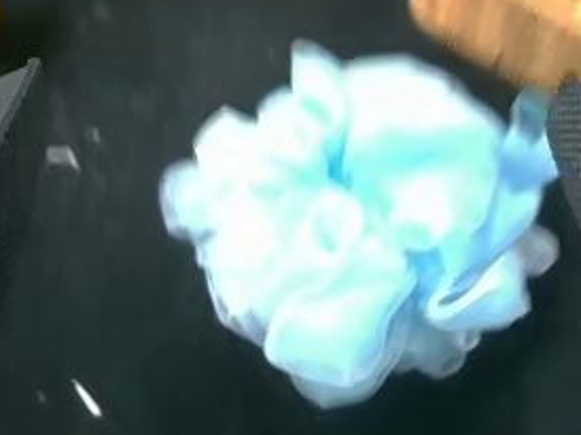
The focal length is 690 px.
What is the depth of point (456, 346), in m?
0.272
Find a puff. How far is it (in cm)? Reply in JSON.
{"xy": [370, 236], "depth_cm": 24.7}
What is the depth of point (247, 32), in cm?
41.7
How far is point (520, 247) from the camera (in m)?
0.274
